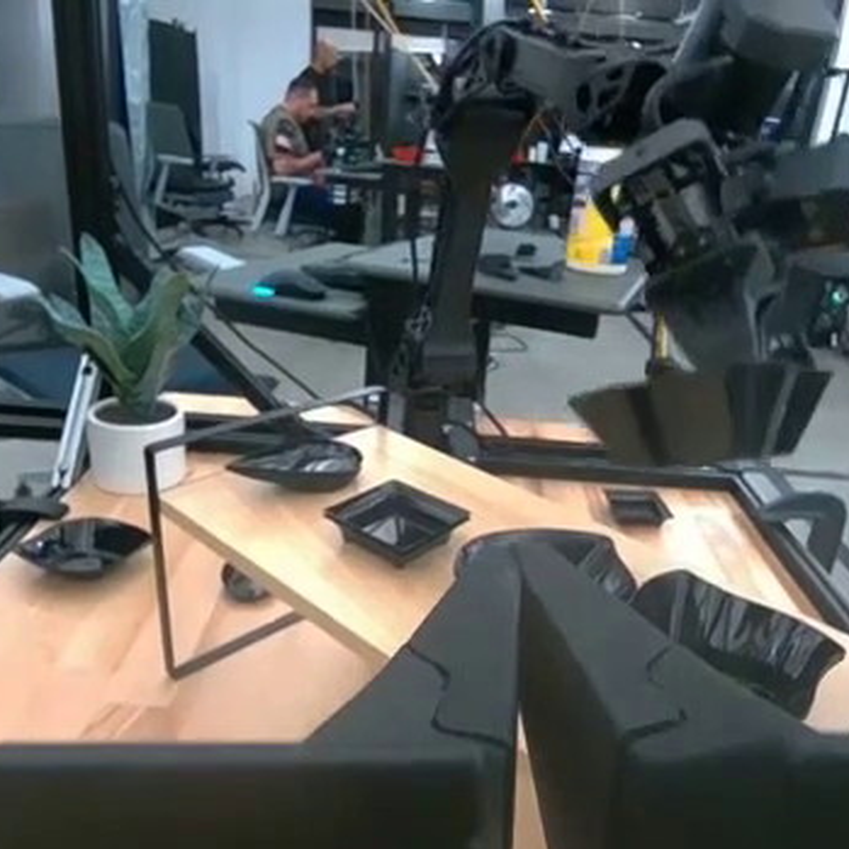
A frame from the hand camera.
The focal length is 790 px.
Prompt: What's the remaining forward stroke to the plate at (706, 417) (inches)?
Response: 10.4 inches

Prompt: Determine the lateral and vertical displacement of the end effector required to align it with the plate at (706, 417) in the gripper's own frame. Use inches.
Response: right 4.5 inches / down 2.6 inches

